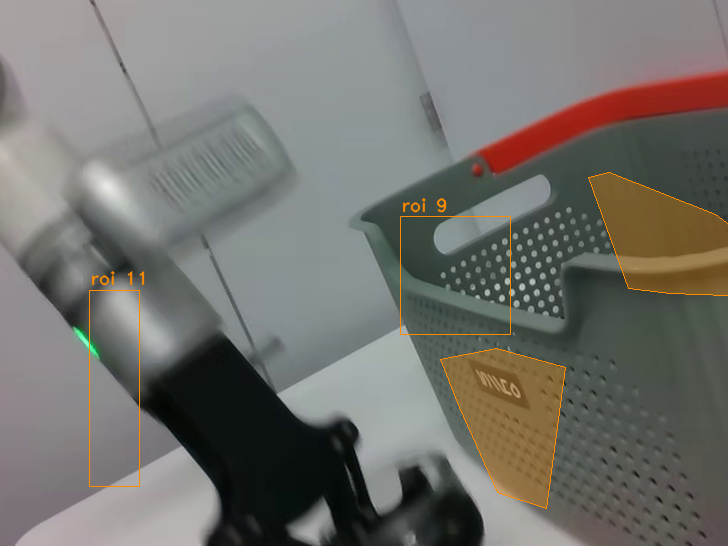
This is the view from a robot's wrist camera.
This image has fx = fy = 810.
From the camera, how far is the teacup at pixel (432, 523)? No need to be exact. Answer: The depth is 402mm.
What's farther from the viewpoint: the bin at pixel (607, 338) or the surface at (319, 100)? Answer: The surface at (319, 100) is further away.
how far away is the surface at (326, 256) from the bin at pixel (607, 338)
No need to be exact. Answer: Around 588mm.
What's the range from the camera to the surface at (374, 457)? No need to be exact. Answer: Somewhere near 656mm.
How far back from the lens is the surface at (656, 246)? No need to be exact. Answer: The depth is 674mm.
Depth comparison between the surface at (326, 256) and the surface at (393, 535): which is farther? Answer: My answer is the surface at (326, 256).
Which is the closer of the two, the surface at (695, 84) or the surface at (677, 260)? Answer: I'd say the surface at (677, 260).
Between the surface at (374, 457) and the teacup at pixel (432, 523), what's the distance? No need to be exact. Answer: ~256mm
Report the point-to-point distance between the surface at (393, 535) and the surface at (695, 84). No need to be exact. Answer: I get 381mm.
